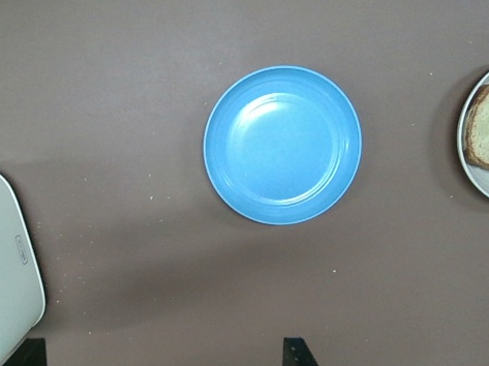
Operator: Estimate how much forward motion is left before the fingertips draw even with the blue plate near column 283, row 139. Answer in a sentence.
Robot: The approach depth from the fingertips to the blue plate near column 283, row 139 is about 36.0 cm.
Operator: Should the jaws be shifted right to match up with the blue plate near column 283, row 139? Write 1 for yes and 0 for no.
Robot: 1
